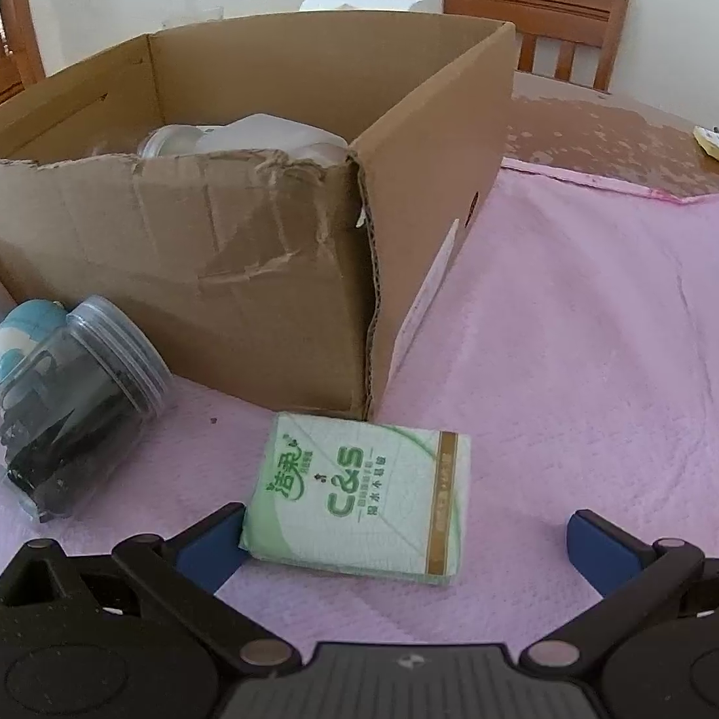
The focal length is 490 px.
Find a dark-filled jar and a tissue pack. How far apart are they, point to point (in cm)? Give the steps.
Dark-filled jar: pixel (68, 408), depth ≈ 13.3 cm
Tissue pack: pixel (363, 501), depth ≈ 13.2 cm
Gap across the image ≈ 10.4 cm
Depth gap = 13.3 − 13.2 = 0.1 cm
Total distance = √(gap across the image² + depth gap²) = √(10.4² + 0.1²) = 10.4 cm
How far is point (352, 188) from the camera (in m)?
0.095
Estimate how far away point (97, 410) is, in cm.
14.1
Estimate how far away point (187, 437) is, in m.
0.168
